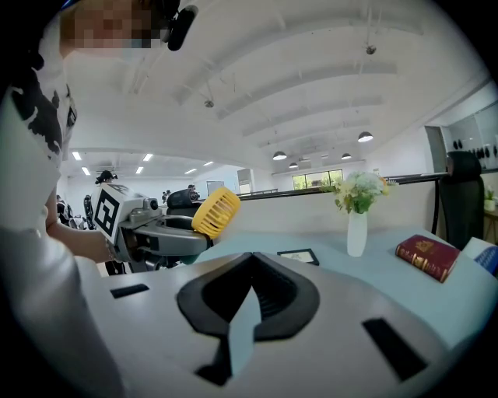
Q1. Work out how long the fan is.
A1. 2.6 inches

Q2. the fan how wide
A2. 1.6 inches

Q3. From this vantage point, how far off is the fan?
A3. 5.4 inches

